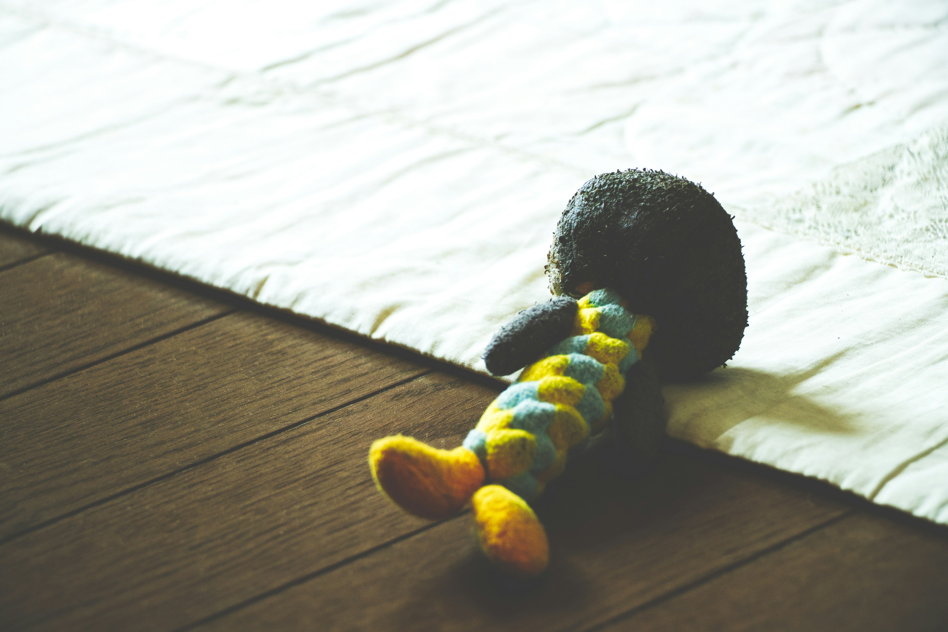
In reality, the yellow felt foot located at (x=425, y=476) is 2 cm wide.
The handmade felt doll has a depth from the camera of 44 cm.
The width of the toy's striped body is 3 cm.
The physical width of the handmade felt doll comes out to 7 cm.
